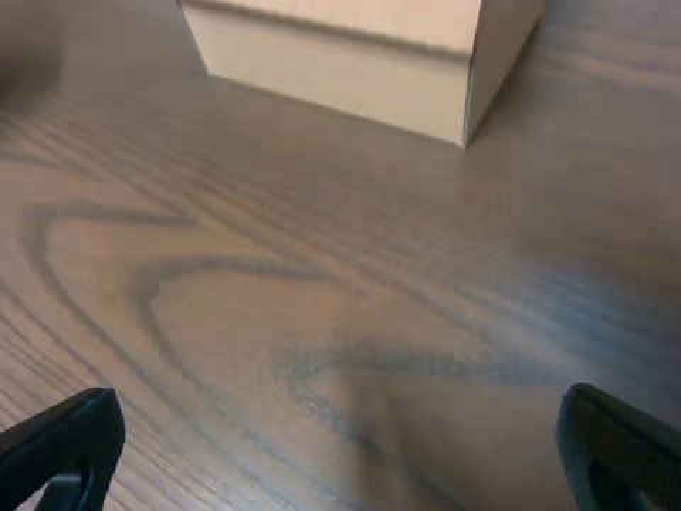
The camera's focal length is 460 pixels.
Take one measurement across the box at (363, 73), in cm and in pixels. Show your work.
Real span ≈ 19.5 cm
Edges: (210, 73), (507, 73)
Span in pixels = 507 - 210 = 297 px
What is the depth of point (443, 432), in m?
0.181
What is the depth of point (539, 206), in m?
0.229
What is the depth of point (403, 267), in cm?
22.3
